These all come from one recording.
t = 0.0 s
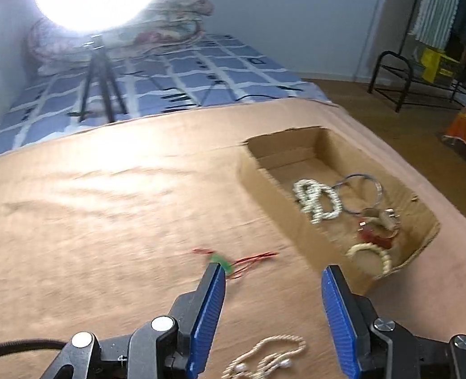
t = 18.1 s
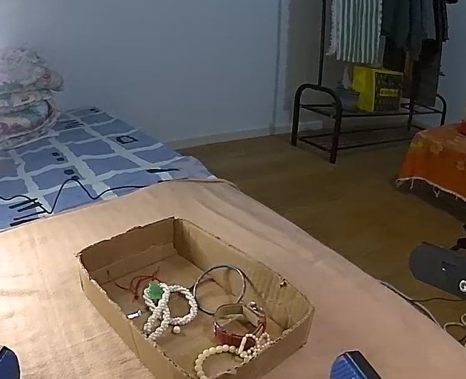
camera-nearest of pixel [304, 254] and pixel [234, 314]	pixel [234, 314]
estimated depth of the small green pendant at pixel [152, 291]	45.2 centimetres
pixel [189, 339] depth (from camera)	40.2 centimetres
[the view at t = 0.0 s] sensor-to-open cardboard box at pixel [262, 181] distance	34.2 centimetres
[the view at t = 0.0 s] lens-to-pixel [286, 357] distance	22.4 centimetres
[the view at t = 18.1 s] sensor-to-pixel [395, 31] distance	209.3 centimetres
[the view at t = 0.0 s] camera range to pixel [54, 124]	55.2 centimetres
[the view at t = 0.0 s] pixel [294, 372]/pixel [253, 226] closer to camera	pixel [294, 372]
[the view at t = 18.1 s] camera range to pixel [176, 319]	41.9 centimetres
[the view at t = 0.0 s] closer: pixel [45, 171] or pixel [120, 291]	pixel [120, 291]
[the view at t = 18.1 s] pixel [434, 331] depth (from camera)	44.3 centimetres
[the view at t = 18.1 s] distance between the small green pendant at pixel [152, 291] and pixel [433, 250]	36.4 centimetres
